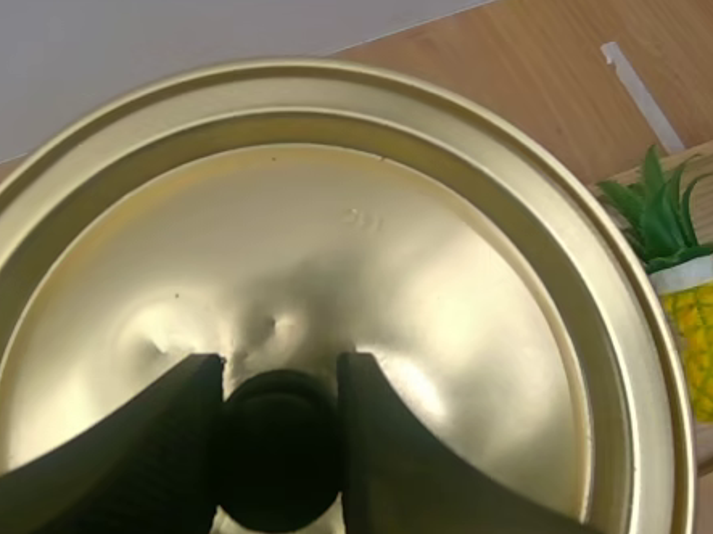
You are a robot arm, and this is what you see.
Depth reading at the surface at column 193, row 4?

12.3 in

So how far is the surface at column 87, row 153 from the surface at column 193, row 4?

7.7 in

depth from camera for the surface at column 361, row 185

6.1 in

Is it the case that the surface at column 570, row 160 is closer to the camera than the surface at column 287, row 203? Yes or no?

no

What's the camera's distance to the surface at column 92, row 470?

2.9 in

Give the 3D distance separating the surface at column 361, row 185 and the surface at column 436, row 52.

10.8 in

